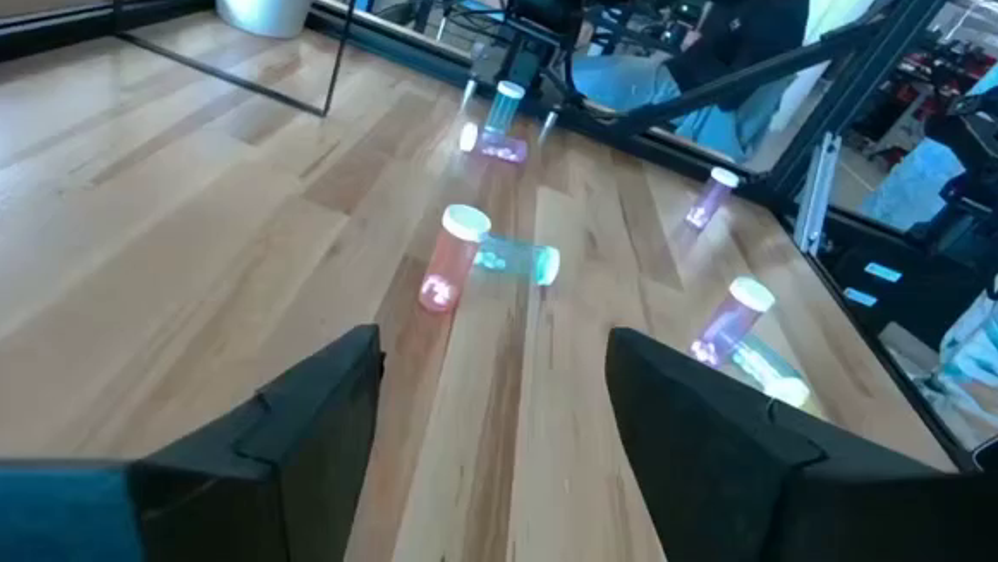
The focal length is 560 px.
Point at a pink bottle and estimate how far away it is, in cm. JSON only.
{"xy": [468, 226], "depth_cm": 30.1}
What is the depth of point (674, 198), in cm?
63.1
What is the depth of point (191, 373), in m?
0.243
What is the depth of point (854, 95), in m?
0.635
